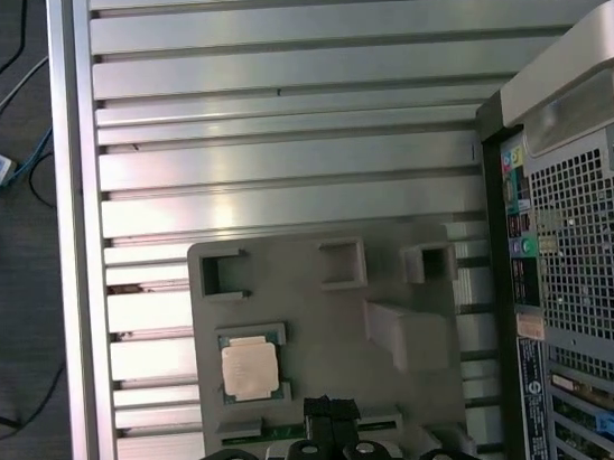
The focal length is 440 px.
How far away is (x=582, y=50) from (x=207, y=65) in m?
0.28

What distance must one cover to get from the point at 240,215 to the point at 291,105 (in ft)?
0.34

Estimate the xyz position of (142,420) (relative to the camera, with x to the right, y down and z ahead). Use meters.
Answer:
(-0.137, 0.158, 0.359)

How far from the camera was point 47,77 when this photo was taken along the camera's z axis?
3.986 ft

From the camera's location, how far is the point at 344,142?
383 mm

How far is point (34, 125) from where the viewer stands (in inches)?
47.40

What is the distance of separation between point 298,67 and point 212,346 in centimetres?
24.7

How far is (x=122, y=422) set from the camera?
0.36 metres

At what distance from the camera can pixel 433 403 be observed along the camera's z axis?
14.27 inches

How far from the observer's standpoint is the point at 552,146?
0.972ft

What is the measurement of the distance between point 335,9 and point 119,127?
212 mm

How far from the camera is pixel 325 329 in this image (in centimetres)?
36.3

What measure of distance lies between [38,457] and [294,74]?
4.147 feet

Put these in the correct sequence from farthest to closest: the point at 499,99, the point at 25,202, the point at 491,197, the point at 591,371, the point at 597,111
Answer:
the point at 25,202, the point at 491,197, the point at 499,99, the point at 591,371, the point at 597,111

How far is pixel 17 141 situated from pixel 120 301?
1090 millimetres

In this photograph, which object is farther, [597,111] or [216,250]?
[216,250]

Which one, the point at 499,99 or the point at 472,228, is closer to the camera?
the point at 499,99

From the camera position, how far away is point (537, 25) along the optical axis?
1.291ft

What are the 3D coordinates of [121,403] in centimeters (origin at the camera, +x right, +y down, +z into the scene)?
(-15.4, 14.4, 35.9)

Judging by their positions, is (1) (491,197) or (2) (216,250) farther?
(1) (491,197)

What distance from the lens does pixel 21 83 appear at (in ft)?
3.97

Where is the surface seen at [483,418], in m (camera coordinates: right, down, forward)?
(0.150, 0.160, 0.369)

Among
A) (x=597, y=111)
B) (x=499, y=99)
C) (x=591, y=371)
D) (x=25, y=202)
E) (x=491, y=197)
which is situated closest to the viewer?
(x=597, y=111)
